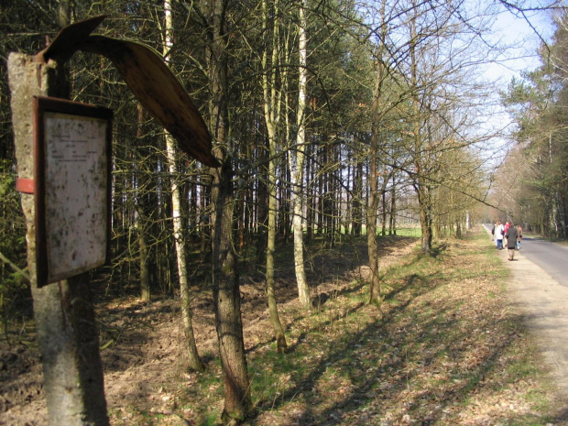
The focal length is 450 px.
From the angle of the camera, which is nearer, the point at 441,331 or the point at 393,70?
the point at 393,70

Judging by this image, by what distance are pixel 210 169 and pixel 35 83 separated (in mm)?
3881

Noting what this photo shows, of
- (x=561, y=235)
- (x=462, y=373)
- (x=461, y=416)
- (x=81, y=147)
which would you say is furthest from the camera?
(x=561, y=235)

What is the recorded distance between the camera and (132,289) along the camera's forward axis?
13.2m

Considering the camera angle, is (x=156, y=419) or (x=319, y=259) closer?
(x=156, y=419)

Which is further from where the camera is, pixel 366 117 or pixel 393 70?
pixel 366 117

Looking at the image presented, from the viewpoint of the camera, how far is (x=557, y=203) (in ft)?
144

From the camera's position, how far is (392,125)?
44.6ft

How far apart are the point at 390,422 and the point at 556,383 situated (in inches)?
96.9

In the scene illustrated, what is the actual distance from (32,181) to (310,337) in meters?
9.03

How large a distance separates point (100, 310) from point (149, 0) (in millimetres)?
7214

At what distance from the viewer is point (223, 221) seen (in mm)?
5773

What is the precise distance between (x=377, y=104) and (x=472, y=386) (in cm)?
677

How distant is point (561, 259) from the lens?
70.6 feet

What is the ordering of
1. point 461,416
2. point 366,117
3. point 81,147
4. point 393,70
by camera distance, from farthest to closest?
point 366,117
point 461,416
point 393,70
point 81,147

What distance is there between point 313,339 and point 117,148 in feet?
19.1

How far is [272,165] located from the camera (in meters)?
8.39

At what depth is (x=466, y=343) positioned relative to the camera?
8.75 meters

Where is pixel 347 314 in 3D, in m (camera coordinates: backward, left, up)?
(-11.80, -1.67, -2.67)

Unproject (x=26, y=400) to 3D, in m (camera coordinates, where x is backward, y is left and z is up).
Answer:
(-6.33, 3.63, -2.64)

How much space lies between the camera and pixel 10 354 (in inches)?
283

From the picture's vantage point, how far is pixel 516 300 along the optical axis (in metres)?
11.8

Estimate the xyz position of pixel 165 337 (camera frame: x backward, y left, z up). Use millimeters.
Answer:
(-9680, 2553, -2681)
